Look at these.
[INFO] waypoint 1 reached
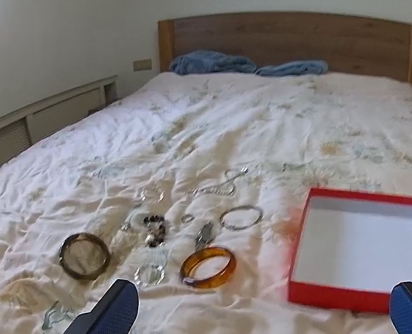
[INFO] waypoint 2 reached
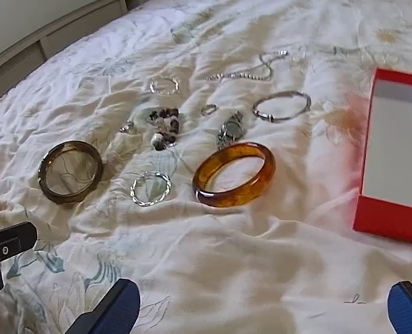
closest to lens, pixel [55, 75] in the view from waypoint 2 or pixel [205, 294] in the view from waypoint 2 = pixel [205, 294] in the view from waypoint 2
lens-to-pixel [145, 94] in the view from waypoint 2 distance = 0.405 metres
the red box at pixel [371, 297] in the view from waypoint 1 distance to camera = 0.247 metres
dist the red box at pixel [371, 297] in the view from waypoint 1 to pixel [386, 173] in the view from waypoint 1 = 0.375 metres
